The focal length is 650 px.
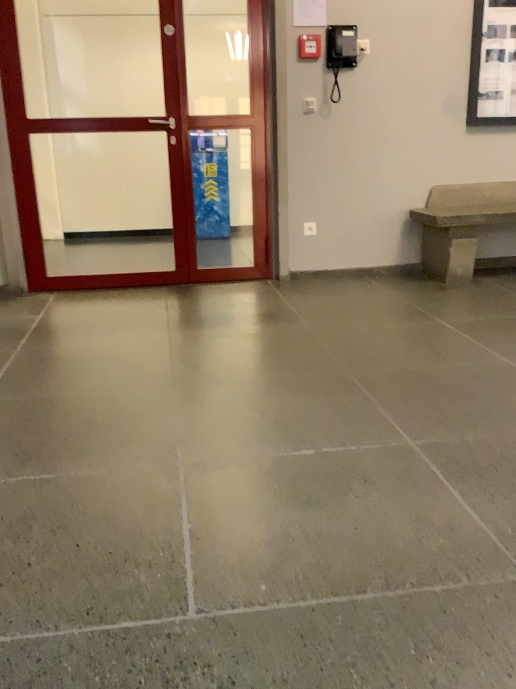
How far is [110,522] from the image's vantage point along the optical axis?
1.66m

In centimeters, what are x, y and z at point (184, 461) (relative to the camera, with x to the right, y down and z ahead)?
(-22, 35, 198)

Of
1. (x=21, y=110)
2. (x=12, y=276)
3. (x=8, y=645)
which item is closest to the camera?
(x=8, y=645)

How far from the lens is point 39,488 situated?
184 cm

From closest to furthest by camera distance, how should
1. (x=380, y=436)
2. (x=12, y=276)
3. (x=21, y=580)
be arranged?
1. (x=21, y=580)
2. (x=380, y=436)
3. (x=12, y=276)

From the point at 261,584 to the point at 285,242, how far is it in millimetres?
3377

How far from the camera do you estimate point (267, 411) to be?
92.3 inches

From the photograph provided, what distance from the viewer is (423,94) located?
173 inches

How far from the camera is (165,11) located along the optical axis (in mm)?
4072

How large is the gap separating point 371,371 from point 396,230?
7.11 ft

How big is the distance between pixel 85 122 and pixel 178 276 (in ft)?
3.80

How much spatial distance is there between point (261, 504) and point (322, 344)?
4.82 ft

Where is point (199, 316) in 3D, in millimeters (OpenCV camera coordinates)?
(-331, -159, 3706)

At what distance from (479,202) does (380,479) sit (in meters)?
2.99

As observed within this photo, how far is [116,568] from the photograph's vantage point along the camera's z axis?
4.85ft

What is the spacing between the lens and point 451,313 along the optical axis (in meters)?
3.60

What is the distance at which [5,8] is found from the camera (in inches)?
153

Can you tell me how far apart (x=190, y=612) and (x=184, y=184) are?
349cm

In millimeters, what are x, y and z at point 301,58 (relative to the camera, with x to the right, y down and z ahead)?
(277, -1842, 4203)

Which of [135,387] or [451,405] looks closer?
[451,405]

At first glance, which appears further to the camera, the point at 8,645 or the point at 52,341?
the point at 52,341

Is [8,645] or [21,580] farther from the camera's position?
[21,580]

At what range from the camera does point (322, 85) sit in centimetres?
426
